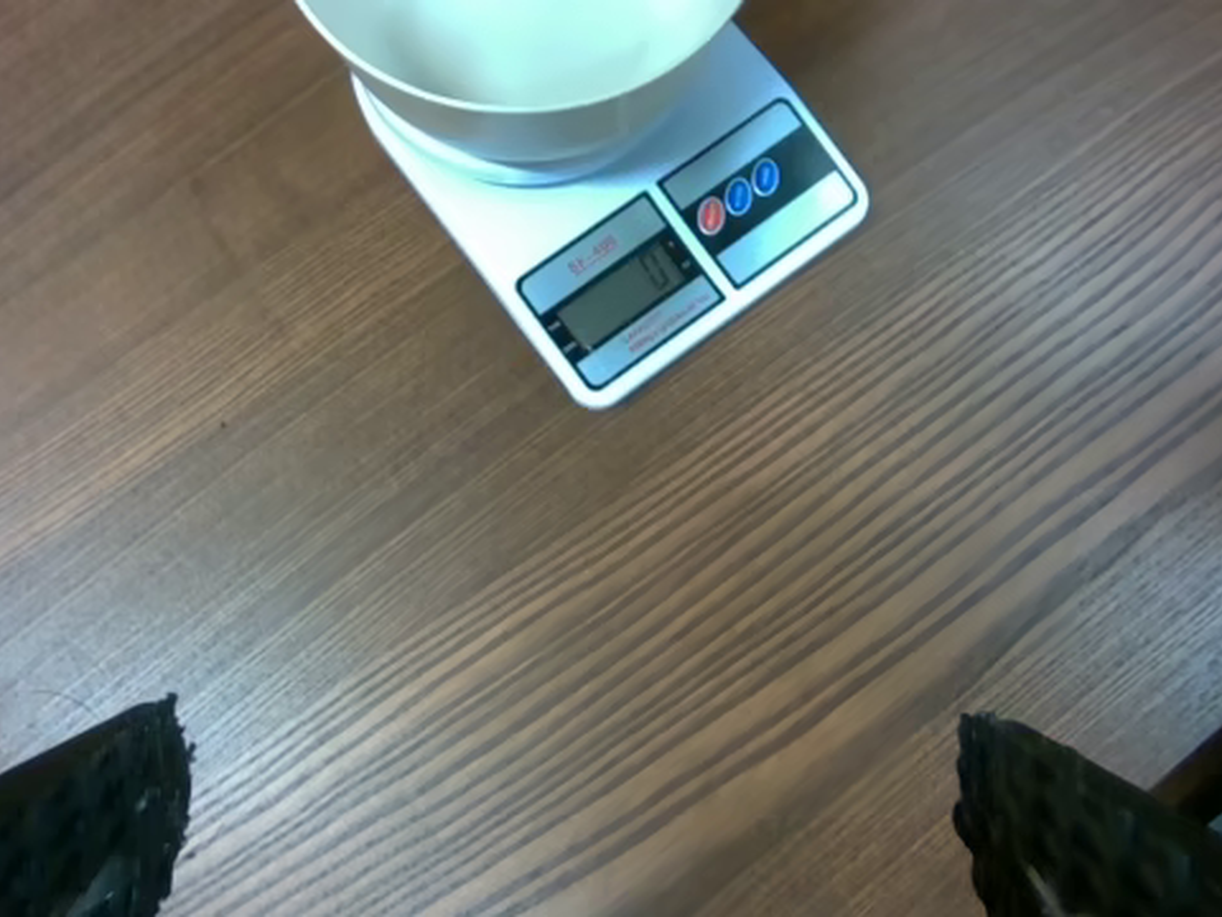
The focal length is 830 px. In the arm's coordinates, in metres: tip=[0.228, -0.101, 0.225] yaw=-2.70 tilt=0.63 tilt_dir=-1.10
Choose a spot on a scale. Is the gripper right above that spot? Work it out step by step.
Scale: pixel (625, 243)
Spot straight below the gripper: (598, 647)
Gap right in the image ≈ 0.009 m
Gap up in the image ≈ 0.160 m
Image right, in the arm's axes = (cos(yaw), sin(yaw)) = (cos(-2.70), sin(-2.70)) = (-0.904, -0.427)
Image up, in the arm's axes = (-sin(yaw), cos(yaw)) = (0.427, -0.904)
Move = gap right * image right + gap up * image up = 0.009 * (-0.904, -0.427) + 0.160 * (0.427, -0.904) = (0.060, -0.148) m
Target = tip + move = (0.228, -0.101) + (0.060, -0.148) = (0.288, -0.249) m
Length of the move = sqrt(0.060^2 + (-0.148)^2) = 0.160 m
Lined up (within 0.02 m)? 0.160 >= 0.02, so no
